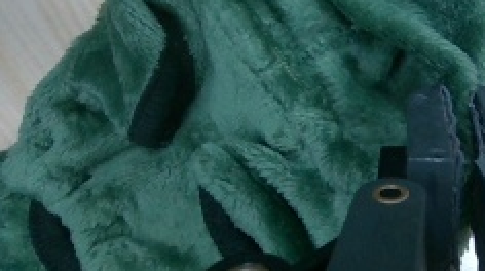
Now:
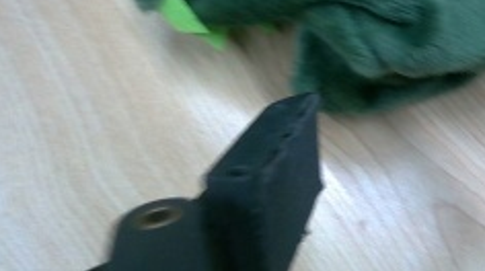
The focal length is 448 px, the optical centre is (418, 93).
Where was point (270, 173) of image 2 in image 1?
on the gripper
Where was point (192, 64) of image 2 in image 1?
out of view
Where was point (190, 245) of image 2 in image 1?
on the gripper
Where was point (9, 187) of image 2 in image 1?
out of view
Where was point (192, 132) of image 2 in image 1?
out of view
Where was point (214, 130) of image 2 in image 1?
out of view
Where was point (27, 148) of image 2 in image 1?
out of view
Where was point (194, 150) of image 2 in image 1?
out of view
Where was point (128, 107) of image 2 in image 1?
out of view
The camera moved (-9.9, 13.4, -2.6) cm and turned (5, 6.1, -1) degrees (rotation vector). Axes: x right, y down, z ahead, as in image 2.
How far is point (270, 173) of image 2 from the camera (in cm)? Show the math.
Match in image 1: it moves with the camera, so can't triangulate
Depth by eye ≈ 6.8 cm
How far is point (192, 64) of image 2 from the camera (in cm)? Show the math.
Match in image 1: out of view, so can't triangulate
Depth by eye ≈ 15.8 cm
